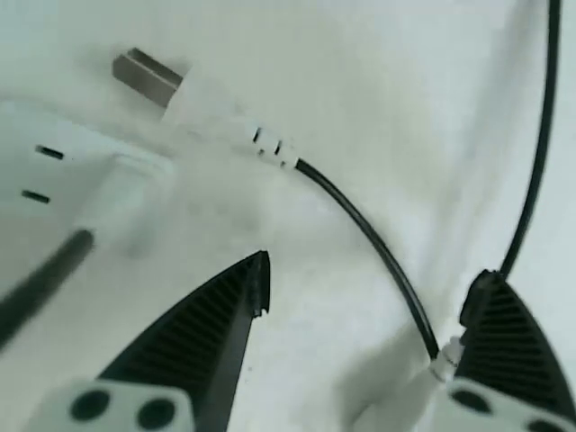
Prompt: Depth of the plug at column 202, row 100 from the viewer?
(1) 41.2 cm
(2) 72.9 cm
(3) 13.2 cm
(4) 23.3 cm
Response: 3

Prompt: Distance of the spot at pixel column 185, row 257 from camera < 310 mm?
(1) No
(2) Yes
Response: 2

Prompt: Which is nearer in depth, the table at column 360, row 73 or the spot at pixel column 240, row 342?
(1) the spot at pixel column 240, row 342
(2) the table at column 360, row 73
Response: 1

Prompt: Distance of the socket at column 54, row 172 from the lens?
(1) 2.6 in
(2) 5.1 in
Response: 2

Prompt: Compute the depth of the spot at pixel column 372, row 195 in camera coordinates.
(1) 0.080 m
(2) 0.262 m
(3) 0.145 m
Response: 3

